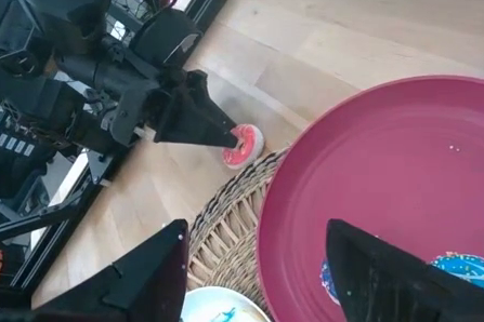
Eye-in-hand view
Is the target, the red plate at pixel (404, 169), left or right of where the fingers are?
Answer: For the red plate at pixel (404, 169), it's right.
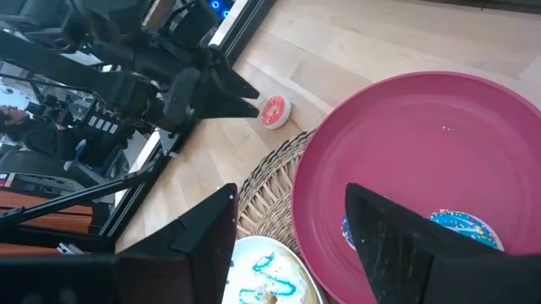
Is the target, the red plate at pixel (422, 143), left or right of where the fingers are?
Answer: For the red plate at pixel (422, 143), it's right.
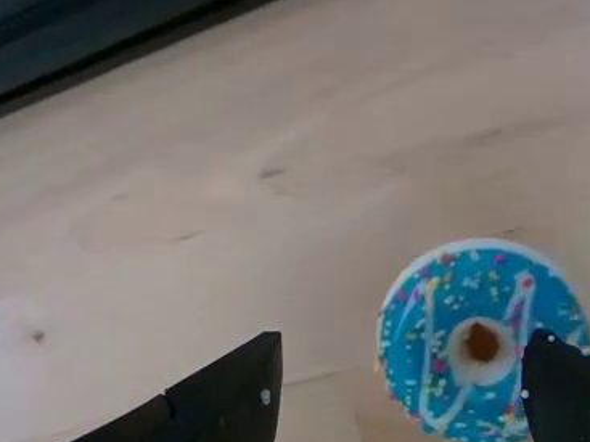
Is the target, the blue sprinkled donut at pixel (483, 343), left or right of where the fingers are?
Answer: For the blue sprinkled donut at pixel (483, 343), it's right.
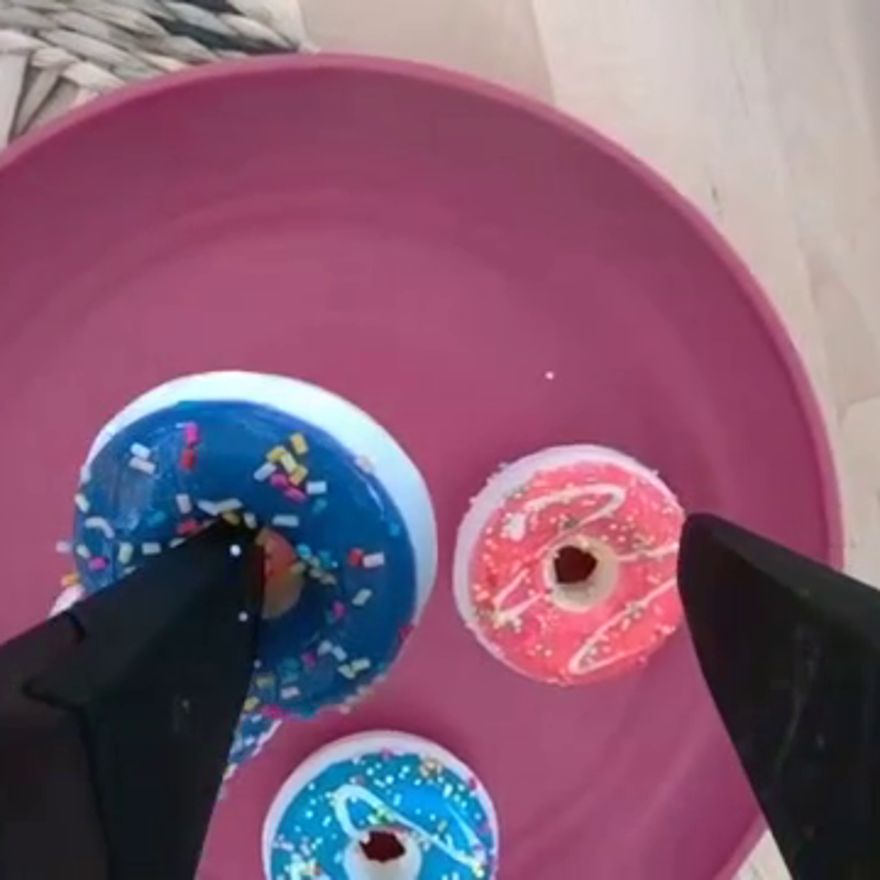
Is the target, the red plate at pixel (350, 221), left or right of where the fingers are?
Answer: For the red plate at pixel (350, 221), it's left.
